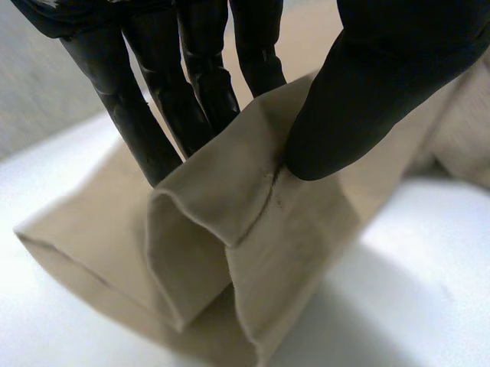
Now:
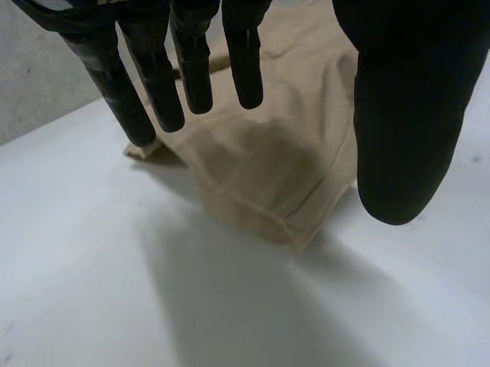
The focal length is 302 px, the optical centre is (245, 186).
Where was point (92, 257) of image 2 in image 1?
[102, 315]
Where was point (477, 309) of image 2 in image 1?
out of view
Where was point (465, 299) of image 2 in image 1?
out of view
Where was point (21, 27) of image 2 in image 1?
[27, 26]
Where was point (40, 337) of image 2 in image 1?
out of view
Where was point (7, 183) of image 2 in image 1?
[4, 209]
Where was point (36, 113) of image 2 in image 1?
[42, 124]
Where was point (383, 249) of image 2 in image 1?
out of view
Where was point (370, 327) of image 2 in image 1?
out of view
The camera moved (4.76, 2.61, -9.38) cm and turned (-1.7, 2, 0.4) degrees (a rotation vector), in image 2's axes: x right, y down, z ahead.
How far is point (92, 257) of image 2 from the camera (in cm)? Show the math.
Same point in image 1: (102, 315)
Lens distortion: small
With the camera's turn undone = (102, 315) rotated by (1.7, -2, -0.4) degrees = (92, 308)
Parallax in y = 308 - 257 = 51 px
Pixels from centre = 308 - 186 = 122 px
Depth = (focal length * move down - pixels from centre * move ahead) / parallax = (302 * 2.61 - 122 * (-9.38)) / 51 = (788.22 - (-1144.36)) / 51 = 1932.58 / 51 = 37.9 cm
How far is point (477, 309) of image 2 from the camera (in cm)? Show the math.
Same point in image 1: out of view, so can't triangulate
Depth by eye ≈ 26.6 cm
